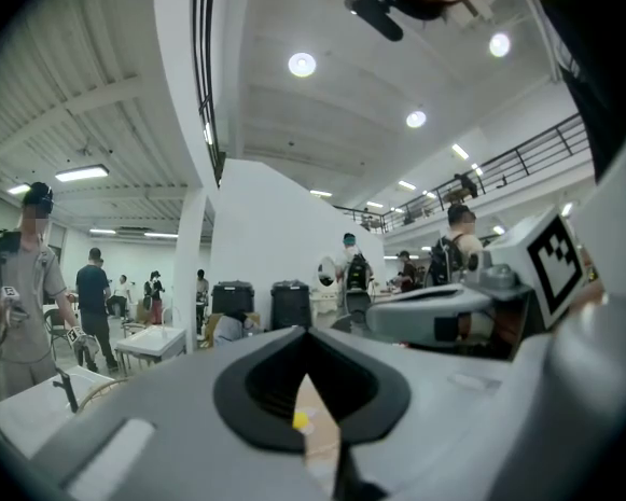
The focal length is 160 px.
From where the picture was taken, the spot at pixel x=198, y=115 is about 1.15 meters away.
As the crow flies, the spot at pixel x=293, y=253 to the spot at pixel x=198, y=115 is 2.60 meters.
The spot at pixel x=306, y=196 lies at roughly 3.52 meters from the camera.
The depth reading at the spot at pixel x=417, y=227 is 4.90 meters.
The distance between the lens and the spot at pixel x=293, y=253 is 3.13 meters.
